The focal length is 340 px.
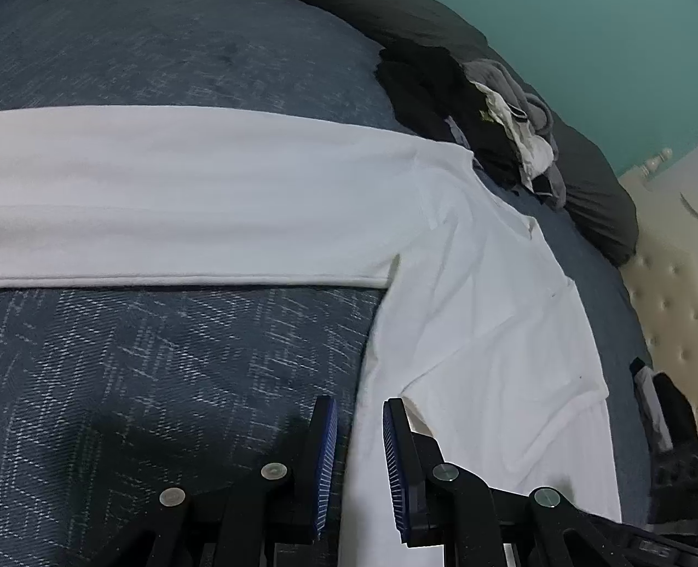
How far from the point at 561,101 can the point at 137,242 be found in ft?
4.363

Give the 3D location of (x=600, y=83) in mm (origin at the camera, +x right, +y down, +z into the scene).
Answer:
(895, -760, 806)

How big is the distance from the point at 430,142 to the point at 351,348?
284 millimetres

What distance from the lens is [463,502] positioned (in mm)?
59

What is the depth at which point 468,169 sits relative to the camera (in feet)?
1.397

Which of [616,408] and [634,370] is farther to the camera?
[634,370]

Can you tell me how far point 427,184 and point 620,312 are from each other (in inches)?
32.95

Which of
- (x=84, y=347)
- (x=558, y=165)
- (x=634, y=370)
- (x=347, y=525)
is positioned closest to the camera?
(x=84, y=347)

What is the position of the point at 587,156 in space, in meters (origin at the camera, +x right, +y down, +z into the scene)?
(0.736, -0.420, 0.812)

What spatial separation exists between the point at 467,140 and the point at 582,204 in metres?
0.586

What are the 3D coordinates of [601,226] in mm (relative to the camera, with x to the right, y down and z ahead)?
(812, -205, 860)

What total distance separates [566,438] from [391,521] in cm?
25.9

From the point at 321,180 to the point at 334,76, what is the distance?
0.775 ft

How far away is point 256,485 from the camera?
6.7cm

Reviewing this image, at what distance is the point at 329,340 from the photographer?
169 millimetres

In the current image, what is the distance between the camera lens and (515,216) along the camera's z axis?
49.8 cm

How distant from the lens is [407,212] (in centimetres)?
26.0

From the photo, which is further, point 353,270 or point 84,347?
point 353,270

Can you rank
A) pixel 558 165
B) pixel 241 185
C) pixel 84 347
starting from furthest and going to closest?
pixel 558 165
pixel 241 185
pixel 84 347

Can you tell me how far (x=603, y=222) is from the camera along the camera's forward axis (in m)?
0.851

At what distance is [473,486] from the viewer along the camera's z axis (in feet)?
0.210

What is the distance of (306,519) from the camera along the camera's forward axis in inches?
2.36

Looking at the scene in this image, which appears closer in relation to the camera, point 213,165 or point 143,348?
point 143,348
